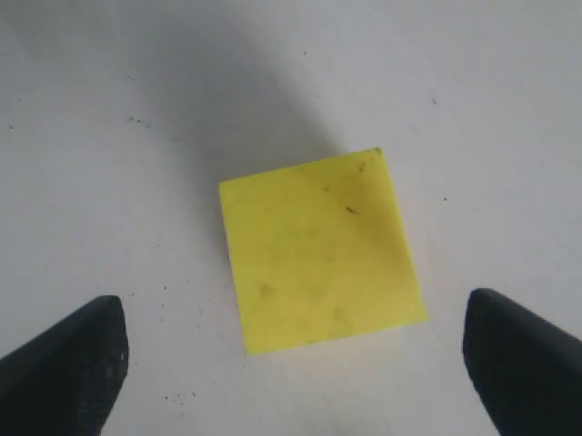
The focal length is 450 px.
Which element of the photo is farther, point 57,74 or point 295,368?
point 57,74

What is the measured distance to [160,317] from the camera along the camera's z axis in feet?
0.69

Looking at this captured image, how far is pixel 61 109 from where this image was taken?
240 mm

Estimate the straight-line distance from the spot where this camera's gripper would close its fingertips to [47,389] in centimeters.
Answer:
5.9

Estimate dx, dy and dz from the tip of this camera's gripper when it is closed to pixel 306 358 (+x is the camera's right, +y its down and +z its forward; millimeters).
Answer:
(6, 37, 80)

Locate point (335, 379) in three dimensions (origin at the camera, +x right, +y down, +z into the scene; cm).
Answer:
(2.0, 7.9, 19.7)

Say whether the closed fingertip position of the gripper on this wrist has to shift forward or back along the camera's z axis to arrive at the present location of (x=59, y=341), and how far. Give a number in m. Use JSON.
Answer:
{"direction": "back", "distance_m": 0.029}

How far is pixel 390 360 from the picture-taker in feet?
0.65

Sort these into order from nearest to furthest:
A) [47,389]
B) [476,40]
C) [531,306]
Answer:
[47,389], [531,306], [476,40]

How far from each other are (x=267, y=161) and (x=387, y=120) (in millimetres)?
63

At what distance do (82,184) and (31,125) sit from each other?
46 millimetres

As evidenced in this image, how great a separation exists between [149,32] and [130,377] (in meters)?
0.18

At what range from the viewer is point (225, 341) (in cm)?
20.4

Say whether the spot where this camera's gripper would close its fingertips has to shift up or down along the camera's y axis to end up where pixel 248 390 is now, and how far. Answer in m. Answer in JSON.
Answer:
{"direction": "down", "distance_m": 0.051}

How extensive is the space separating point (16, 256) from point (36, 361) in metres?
0.16

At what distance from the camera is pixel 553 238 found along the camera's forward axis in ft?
0.67

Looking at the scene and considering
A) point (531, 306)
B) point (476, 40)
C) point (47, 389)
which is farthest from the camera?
point (476, 40)

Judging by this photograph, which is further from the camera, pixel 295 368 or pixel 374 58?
pixel 374 58

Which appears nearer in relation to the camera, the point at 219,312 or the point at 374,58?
the point at 219,312

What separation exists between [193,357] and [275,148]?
0.11 meters

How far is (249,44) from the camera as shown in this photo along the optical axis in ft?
0.79

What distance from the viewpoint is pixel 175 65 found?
0.24 meters

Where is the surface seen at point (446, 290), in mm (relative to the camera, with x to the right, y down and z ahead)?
(70, 41, 202)

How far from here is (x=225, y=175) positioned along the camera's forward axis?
223mm

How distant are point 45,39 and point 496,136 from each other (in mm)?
244

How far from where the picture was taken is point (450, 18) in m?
0.23

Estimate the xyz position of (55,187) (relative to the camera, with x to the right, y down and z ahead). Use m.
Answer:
(-0.119, -0.006, 0.230)
